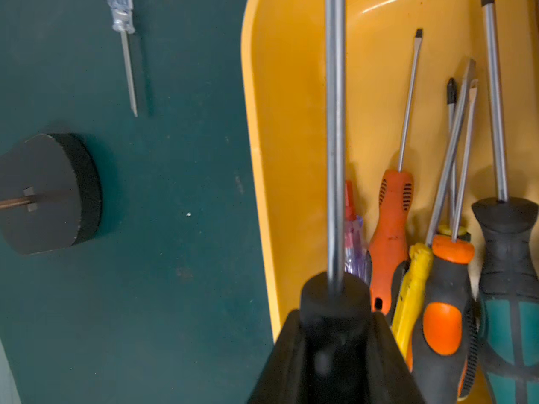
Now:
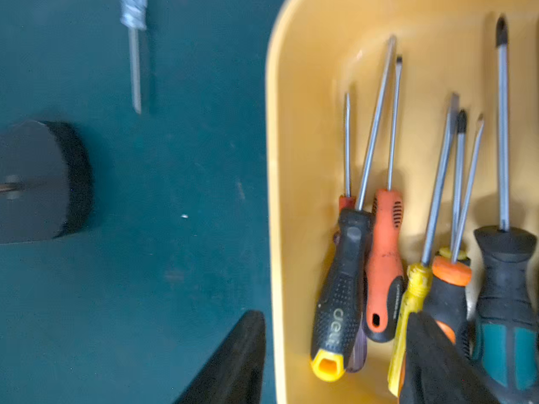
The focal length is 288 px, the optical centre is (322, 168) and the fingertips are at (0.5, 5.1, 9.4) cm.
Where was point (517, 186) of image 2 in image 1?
[517, 154]
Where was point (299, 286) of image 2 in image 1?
[296, 274]
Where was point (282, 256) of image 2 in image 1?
[274, 245]
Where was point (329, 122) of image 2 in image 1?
[318, 107]
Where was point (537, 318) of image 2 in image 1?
out of view
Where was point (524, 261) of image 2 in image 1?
[525, 231]
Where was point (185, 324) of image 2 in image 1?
[199, 323]
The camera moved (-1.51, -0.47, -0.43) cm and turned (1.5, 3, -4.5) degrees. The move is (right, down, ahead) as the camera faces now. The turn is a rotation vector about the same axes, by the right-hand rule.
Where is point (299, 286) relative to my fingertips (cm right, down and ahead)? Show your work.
Match in image 1: (296, 274)
Lens distortion: small
With the camera's turn undone = (296, 274) rotated by (-1.5, -3, 4.5) degrees = (272, 280)
Shift in x = 272 - 299 = -27 px
Pixels from centre = 272 - 322 = -50 px
Depth = (focal length * move right - pixels from centre * move ahead) / shift = (288 * (-1.51) - (-50) * (-0.43)) / (-27) = (-434.88 - 21.5) / (-27) = -456.38 / (-27) = 16.9 cm
Right of the camera ≈ -1.4 cm
Down from the camera ≈ 6.5 cm
From the fingertips = (right, down, depth) - fingertips = (-1.4, 6.5, 16.9) - (0.5, 5.1, 9.4) = (-1.9, 1.4, 7.5) cm
Between the fingers? no
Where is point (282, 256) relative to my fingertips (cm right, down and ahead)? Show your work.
Match in image 1: (274, 245)
Lens distortion: small
With the camera's turn undone = (274, 245) rotated by (-1.5, -3, 4.5) degrees = (252, 249)
Shift in x = 252 - 282 = -30 px
Pixels from centre = 252 - 322 = -70 px
Depth = (focal length * move right - pixels from centre * move ahead) / shift = (288 * (-1.51) - (-70) * (-0.43)) / (-30) = (-434.88 - 30.1) / (-30) = -464.98 / (-30) = 15.5 cm
Right of the camera ≈ -2.1 cm
Down from the camera ≈ 4.4 cm
From the fingertips = (right, down, depth) - fingertips = (-2.1, 4.4, 15.5) - (0.5, 5.1, 9.4) = (-2.6, -0.7, 6.1) cm
Between the fingers? no
